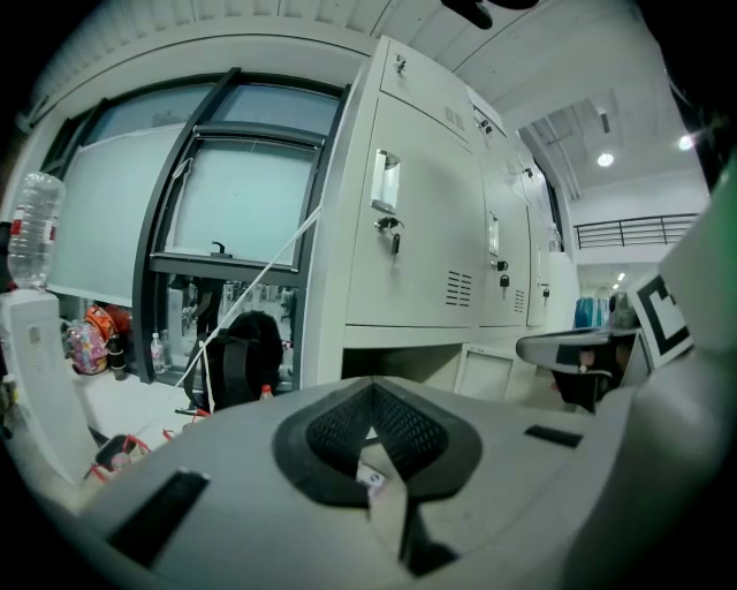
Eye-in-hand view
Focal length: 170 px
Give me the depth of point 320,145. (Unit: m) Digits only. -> 0.842
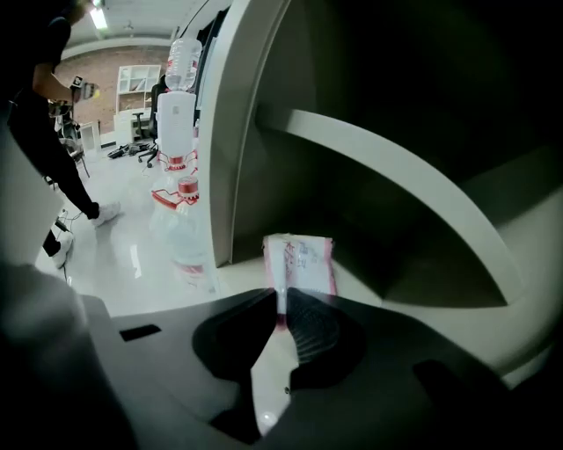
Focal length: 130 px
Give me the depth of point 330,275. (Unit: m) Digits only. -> 0.142
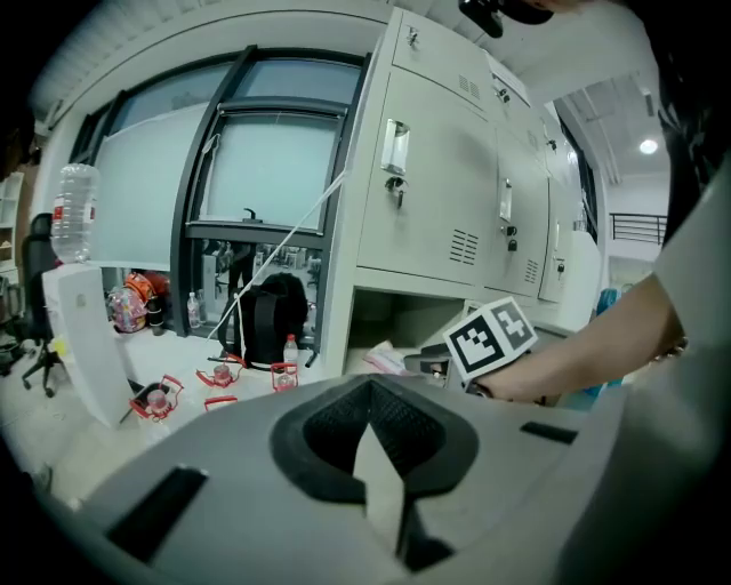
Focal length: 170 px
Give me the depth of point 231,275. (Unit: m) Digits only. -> 0.914
